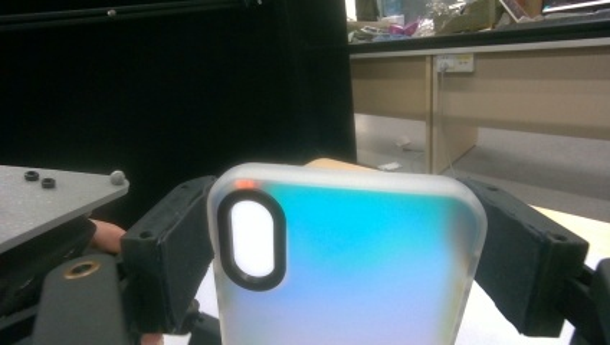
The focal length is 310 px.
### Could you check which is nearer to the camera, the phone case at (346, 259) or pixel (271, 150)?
phone case at (346, 259)

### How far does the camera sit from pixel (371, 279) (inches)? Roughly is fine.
3

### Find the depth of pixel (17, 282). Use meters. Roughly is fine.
0.13

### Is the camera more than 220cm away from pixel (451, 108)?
no

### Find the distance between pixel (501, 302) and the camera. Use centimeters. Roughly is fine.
8

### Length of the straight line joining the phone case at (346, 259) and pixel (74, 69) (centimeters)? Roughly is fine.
119

